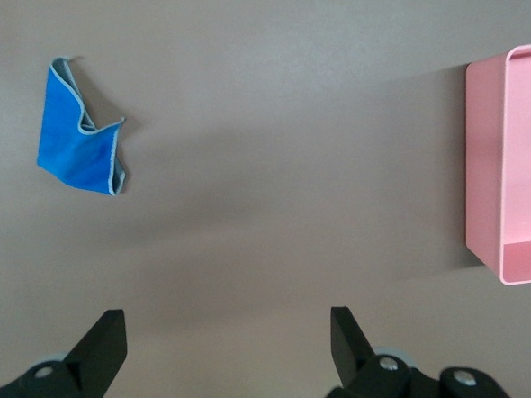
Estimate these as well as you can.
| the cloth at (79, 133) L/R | left |
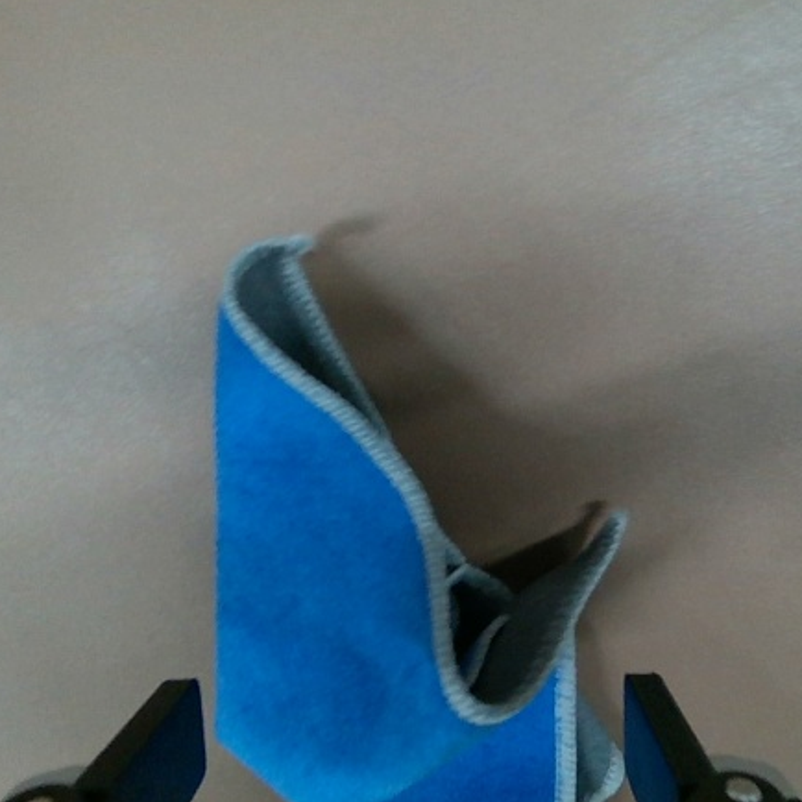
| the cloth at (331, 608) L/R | left |
